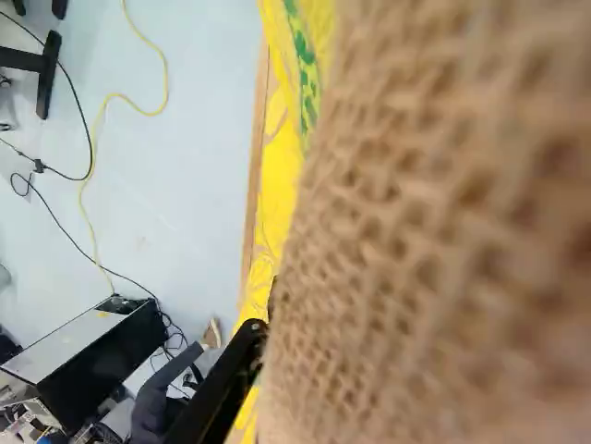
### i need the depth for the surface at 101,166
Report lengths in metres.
1.327 metres

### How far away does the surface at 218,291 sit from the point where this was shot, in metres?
1.399 metres

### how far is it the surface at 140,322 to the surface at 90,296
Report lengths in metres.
0.725 metres

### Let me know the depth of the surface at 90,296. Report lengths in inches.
70.2 inches

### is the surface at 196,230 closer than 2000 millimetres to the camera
yes

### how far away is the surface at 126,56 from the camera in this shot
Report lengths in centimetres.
108.4 centimetres

